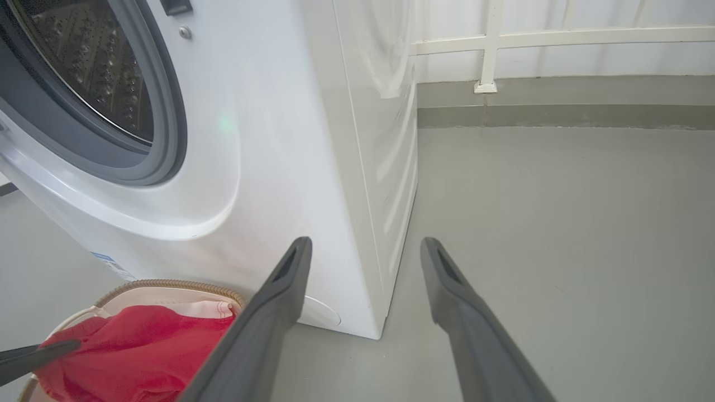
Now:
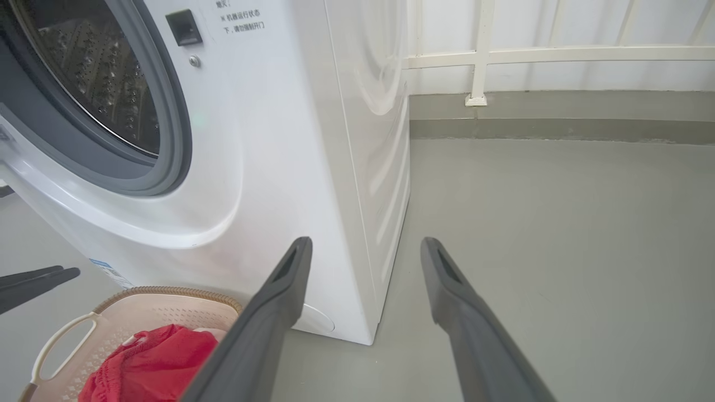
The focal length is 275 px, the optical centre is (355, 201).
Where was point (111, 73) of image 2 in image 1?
[110, 62]
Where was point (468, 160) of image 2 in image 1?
[477, 149]
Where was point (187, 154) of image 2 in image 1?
[182, 141]
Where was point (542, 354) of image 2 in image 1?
[557, 349]
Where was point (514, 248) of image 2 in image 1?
[526, 239]
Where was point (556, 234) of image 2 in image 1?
[570, 225]
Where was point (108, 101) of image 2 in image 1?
[107, 91]
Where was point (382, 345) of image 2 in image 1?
[390, 340]
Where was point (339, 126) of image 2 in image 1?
[344, 104]
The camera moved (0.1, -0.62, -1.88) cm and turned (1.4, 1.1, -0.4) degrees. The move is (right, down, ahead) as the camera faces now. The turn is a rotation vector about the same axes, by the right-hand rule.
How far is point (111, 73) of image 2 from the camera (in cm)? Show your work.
Match in image 1: (110, 62)
Lens distortion: too large to triangulate
Estimated depth ≈ 49.7 cm
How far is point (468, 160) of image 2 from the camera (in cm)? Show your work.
Match in image 1: (477, 149)
Lens distortion: small
Corrected for the turn = (477, 149) rotated by (-1.4, -1.1, 0.4) degrees = (471, 157)
Disparity in x = 471 - 468 = 3 px, too small to triangulate
Estimated depth ≈ 80.4 cm
